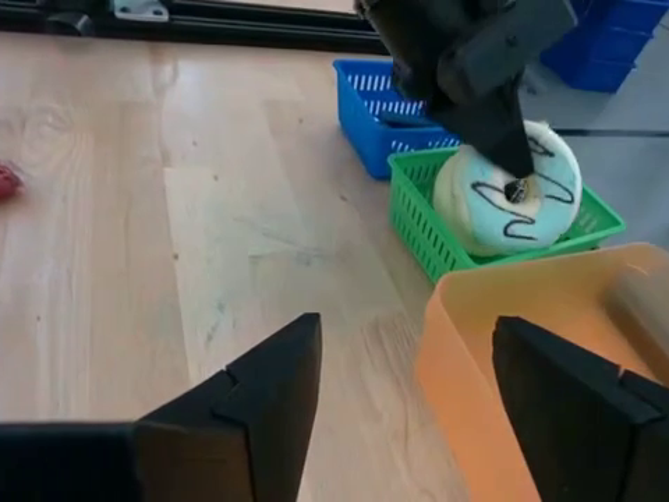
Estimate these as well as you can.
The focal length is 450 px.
> Please identify which of pixel (67, 318) and pixel (257, 366) is nearest the camera.
a) pixel (257, 366)
b) pixel (67, 318)
a)
> i need the depth for pixel (156, 200)
a) 58.7 cm
b) 105.0 cm
c) 32.8 cm
c)
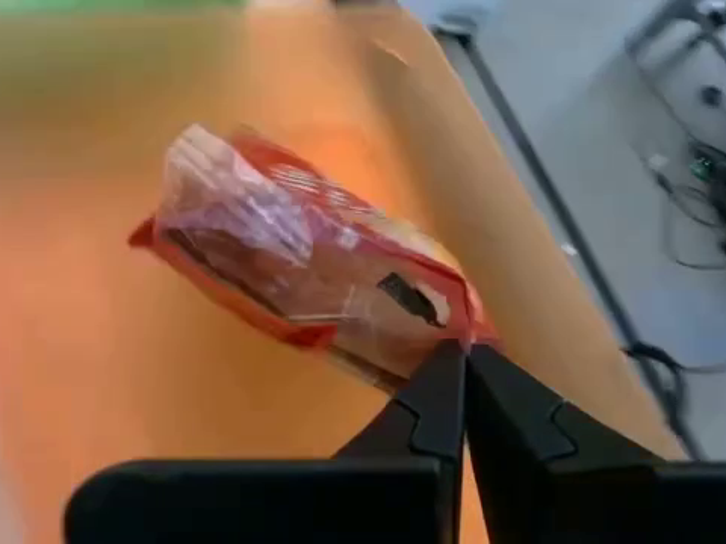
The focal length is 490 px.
> Please identify which of pixel (592, 438) and pixel (130, 375) is nearest the camera.
a) pixel (592, 438)
b) pixel (130, 375)
a)
> i need the depth for pixel (374, 197)
a) 12.7 cm
b) 101.4 cm
c) 25.3 cm
d) 50.7 cm
c)
